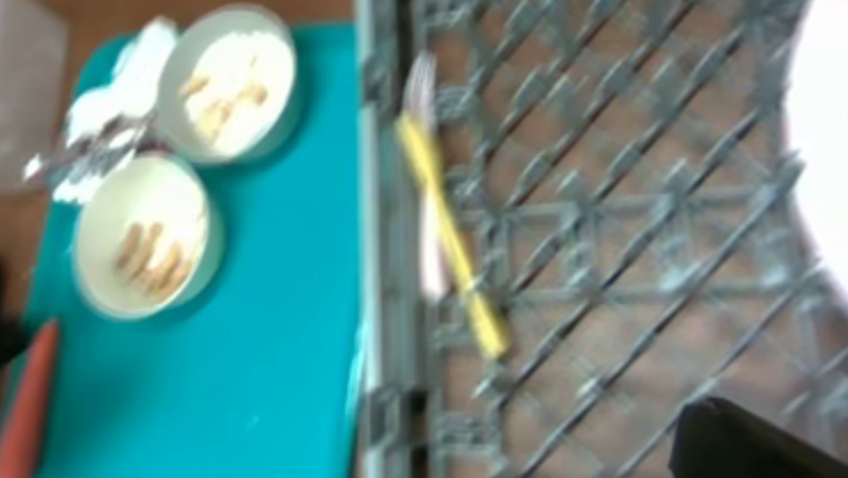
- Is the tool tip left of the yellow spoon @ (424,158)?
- Yes.
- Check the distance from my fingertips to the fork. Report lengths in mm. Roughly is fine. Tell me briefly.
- 408 millimeters away.
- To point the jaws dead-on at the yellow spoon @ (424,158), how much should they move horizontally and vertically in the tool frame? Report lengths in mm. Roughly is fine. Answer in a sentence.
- Move 56 millimeters to the right and 116 millimeters down.
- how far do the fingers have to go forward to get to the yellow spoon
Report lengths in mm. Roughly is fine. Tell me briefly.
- Looks like 344 millimeters.
